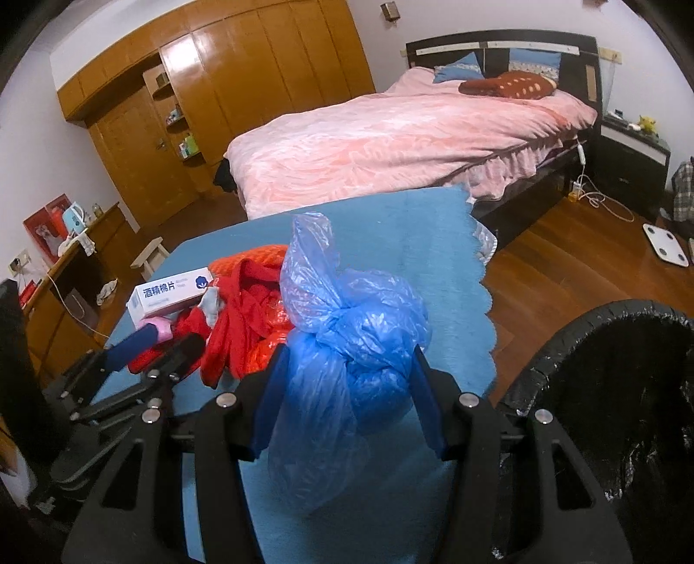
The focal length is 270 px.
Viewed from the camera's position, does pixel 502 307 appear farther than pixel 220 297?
Yes

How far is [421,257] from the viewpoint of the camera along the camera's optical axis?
0.266m

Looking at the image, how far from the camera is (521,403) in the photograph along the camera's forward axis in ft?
0.379

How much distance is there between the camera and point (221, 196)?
2667mm

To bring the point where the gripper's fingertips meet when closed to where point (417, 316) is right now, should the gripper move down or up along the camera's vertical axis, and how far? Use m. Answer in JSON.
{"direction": "up", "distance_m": 0.022}

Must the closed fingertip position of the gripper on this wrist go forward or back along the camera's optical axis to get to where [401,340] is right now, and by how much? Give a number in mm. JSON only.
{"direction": "back", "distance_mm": 25}

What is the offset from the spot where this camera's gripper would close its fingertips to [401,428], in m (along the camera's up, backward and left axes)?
(-0.057, -0.023, -0.033)

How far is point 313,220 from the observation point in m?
0.121

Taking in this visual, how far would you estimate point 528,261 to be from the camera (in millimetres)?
833

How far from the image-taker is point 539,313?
0.682 metres

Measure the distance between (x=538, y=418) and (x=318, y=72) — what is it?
11.402ft

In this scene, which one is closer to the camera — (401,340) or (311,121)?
(401,340)

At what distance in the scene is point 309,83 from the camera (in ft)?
7.983

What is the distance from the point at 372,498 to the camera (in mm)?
122

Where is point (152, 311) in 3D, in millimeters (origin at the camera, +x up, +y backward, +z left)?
(-27, -217, 200)

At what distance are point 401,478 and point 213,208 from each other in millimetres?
2901

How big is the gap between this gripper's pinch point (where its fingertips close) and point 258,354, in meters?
0.090

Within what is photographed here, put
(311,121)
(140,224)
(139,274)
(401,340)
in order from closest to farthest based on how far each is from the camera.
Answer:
(401,340)
(311,121)
(139,274)
(140,224)

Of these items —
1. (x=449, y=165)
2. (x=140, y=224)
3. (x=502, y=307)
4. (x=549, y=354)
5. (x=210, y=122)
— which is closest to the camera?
(x=549, y=354)

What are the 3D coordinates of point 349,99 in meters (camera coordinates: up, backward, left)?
(2.320, -2.751, -0.020)

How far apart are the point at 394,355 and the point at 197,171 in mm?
3347

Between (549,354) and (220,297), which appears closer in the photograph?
(549,354)

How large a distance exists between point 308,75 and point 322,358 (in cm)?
336.6

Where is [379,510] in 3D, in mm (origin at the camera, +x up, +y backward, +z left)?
(-134, -115, -19)

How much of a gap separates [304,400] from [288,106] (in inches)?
127.75

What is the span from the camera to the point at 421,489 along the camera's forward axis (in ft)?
0.387

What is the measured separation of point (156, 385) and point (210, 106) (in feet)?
10.182
